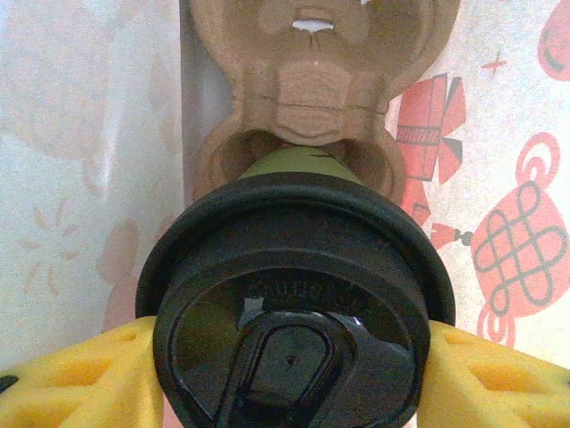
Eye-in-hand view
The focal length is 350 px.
How far is the surface at 421,231 from where the picture was taken in mm? -> 88
Depth comparison between the takeout coffee at 294,295 and the brown pulp carrier at 312,80: which is farther? -> brown pulp carrier
What's the camera's distance to the surface at 271,360 in mm? -> 82
